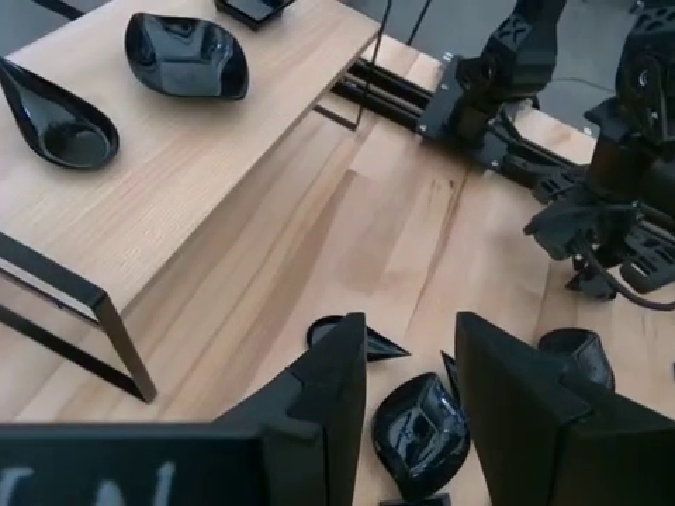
Q: Which is further off, the spot at pixel (x=556, y=158) or the spot at pixel (x=648, y=196)? Reply in plain English.
A: The spot at pixel (x=556, y=158).
Q: How far are the spot at pixel (x=556, y=158) and the spot at pixel (x=551, y=395) from each other? Roughly is fine. Reply in plain English.
A: It's about 66cm.
Q: Relative to the camera, is the spot at pixel (x=446, y=447) farther off than the spot at pixel (x=71, y=139)?
A: Yes.
Q: Which is closer to where the photo was taken from, the spot at pixel (x=394, y=444) or the spot at pixel (x=661, y=411)? Reply in plain English.
A: The spot at pixel (x=394, y=444) is the nearer one.
Q: Depth reading at the spot at pixel (x=551, y=395)? Roughly is fine. Reply in plain English.
A: It's about 6cm away.
